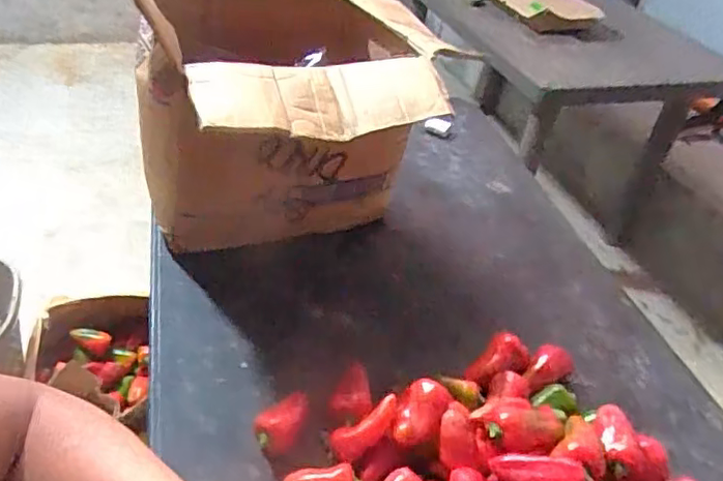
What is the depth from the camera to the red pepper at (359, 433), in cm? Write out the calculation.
Edges: (330, 449), (397, 404)
Actual span across the line of sight: about 9.2 cm
Span in pixels = sqrt((397 - 330)^2 + (449 - 404)^2) = 81 px
Focal length: about 610 px
Distance from the camera = focal length * actual span / span in pixels = 610 * 9.2 / 81 = 69.3 cm
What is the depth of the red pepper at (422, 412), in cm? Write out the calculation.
Edges: (435, 380), (405, 448)
Actual span across the line of sight: about 8.7 cm
Span in pixels = sqrt((435 - 405)^2 + (448 - 380)^2) = 74 px
Distance from the camera = focal length * actual span / span in pixels = 610 * 8.7 / 74 = 71.7 cm
